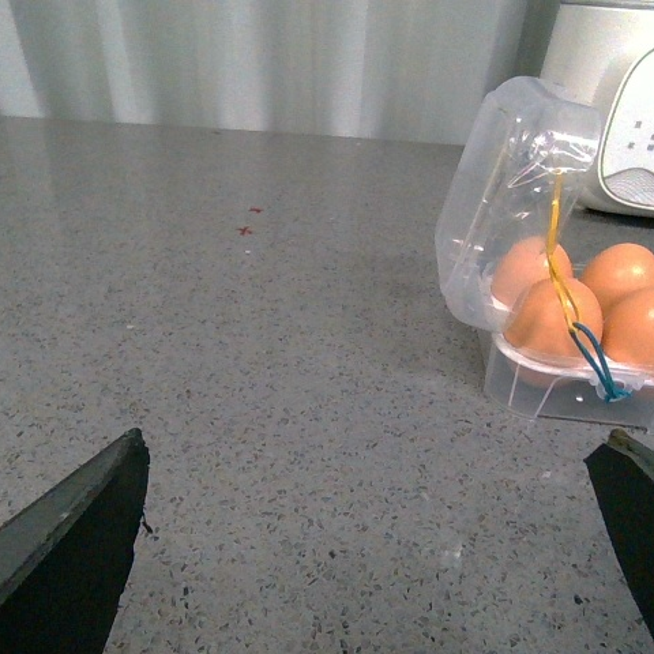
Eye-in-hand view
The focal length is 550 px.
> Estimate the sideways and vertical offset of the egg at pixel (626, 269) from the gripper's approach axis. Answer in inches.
Right: 5.8in, down: 1.5in.
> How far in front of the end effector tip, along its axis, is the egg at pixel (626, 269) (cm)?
17.7cm.
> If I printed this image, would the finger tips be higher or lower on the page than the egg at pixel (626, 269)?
Lower.
